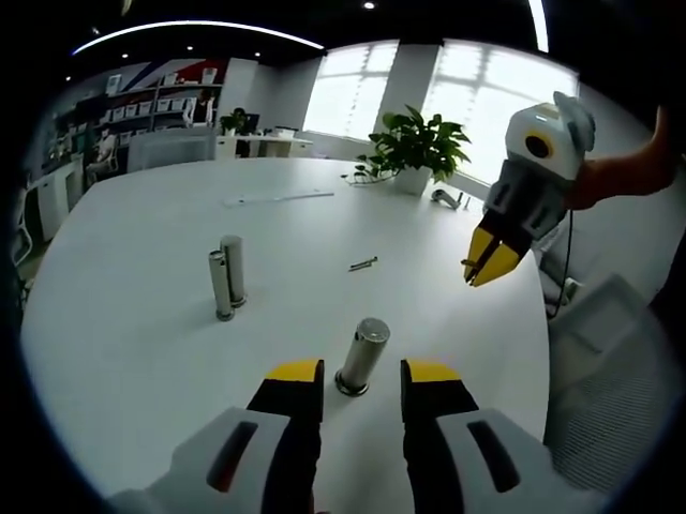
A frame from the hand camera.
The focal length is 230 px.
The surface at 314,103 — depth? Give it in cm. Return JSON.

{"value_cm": 340.5}

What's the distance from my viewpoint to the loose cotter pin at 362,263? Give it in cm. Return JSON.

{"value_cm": 30.9}

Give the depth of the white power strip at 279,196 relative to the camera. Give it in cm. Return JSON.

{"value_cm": 47.9}

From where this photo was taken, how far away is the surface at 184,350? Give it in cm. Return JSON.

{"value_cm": 13.0}

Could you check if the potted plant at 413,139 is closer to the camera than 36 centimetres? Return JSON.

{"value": false}

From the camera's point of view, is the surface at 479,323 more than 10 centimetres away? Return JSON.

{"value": true}

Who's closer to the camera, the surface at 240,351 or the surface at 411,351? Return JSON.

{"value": "surface at 240,351"}

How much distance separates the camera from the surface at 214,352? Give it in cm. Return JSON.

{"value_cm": 14.1}

